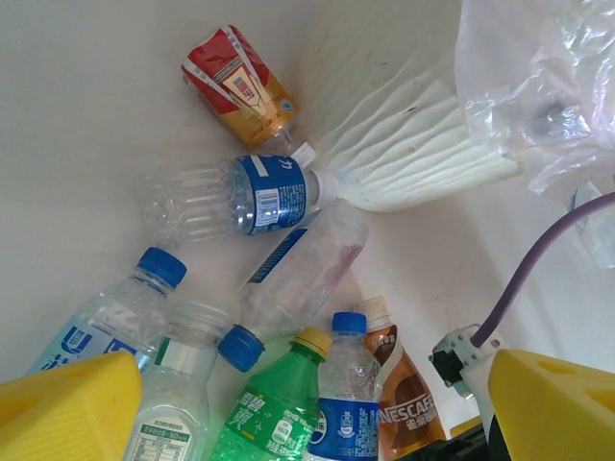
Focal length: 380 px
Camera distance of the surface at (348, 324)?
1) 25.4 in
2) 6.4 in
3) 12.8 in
3
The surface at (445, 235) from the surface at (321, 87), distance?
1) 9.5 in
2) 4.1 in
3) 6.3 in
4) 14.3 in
1
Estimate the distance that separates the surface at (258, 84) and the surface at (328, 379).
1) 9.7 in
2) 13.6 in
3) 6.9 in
1
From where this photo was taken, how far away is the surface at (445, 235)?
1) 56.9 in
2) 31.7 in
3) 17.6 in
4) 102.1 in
3
